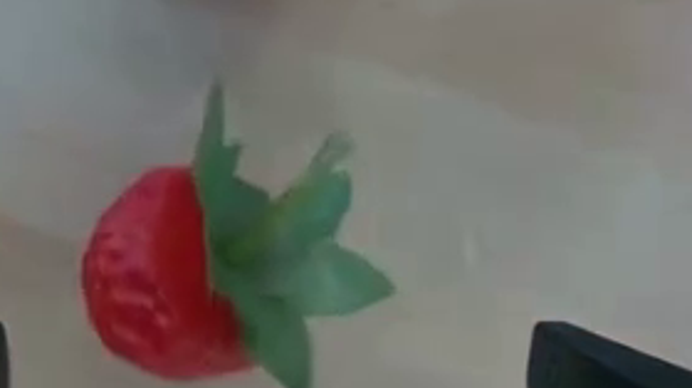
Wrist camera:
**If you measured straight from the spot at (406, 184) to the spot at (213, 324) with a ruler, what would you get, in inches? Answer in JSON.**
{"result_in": 1.6}

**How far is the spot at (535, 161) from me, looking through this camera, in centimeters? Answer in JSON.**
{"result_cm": 13.0}

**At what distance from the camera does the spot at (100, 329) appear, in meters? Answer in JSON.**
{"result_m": 0.108}

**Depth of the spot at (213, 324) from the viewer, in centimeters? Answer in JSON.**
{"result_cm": 10.7}

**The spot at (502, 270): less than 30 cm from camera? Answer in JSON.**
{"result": true}

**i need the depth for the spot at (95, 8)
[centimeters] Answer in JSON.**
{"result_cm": 11.7}

